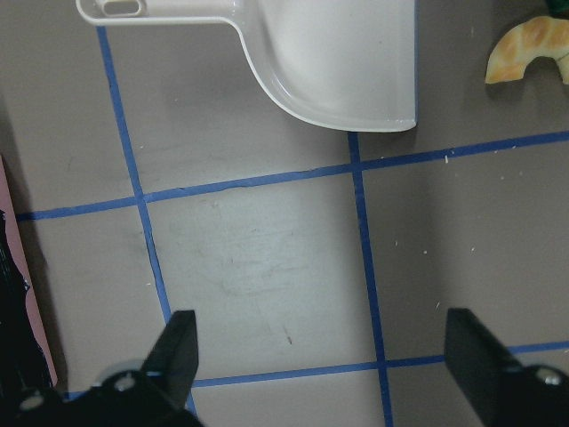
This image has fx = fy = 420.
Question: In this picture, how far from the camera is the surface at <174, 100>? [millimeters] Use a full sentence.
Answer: The distance from the camera to the surface at <174, 100> comes out to 430 millimetres.

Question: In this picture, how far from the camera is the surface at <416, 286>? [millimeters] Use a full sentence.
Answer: The distance from the camera to the surface at <416, 286> comes out to 462 millimetres.

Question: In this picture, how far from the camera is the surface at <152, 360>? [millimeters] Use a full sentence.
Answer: The distance from the camera to the surface at <152, 360> comes out to 109 millimetres.

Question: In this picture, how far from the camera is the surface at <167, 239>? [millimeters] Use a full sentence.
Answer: The distance from the camera to the surface at <167, 239> comes out to 467 millimetres.

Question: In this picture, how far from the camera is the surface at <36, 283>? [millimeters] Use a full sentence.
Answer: The distance from the camera to the surface at <36, 283> comes out to 491 millimetres.

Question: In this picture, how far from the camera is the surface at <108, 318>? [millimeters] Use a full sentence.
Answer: The distance from the camera to the surface at <108, 318> comes out to 496 millimetres.

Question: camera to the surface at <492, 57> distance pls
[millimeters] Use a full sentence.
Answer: The camera sees the surface at <492, 57> at a depth of 386 millimetres.

